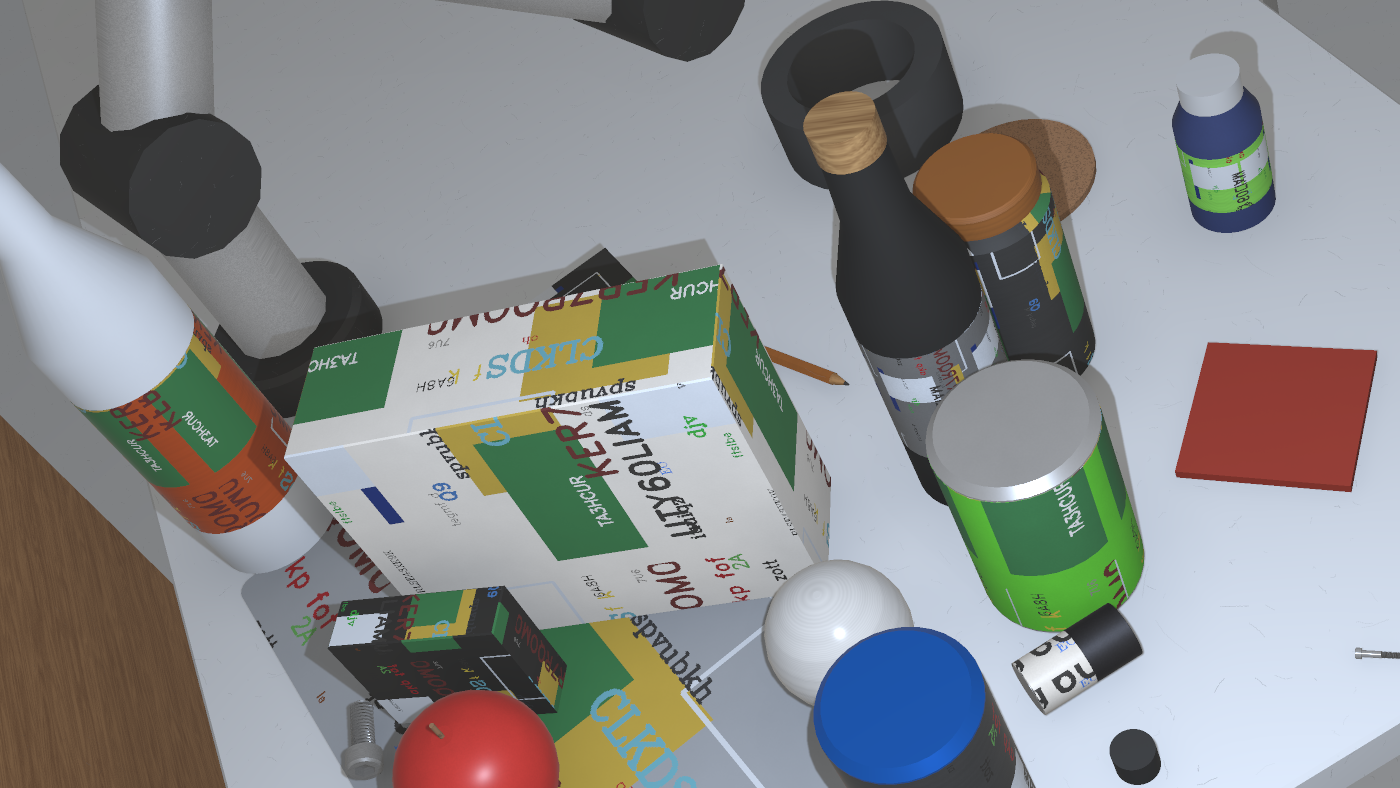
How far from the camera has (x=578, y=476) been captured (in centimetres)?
80.9

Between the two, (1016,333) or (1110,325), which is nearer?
(1016,333)

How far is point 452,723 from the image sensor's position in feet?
2.64

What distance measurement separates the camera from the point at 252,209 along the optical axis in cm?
99.9

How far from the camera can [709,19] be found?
1.03m

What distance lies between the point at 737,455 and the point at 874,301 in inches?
3.57

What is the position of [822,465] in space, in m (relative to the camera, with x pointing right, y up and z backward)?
(0.061, -0.035, -0.895)

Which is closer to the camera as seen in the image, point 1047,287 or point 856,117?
point 856,117

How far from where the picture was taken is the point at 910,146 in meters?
1.02

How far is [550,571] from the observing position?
870mm

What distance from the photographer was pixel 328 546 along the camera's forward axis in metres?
1.00

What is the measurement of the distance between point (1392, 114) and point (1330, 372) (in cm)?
17.4

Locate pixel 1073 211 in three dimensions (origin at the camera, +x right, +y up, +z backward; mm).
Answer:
(200, 98, -966)

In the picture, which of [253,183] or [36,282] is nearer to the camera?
[36,282]

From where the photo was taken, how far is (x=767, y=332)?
990 millimetres

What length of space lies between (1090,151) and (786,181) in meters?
0.18

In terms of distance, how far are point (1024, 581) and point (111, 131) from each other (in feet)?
1.77
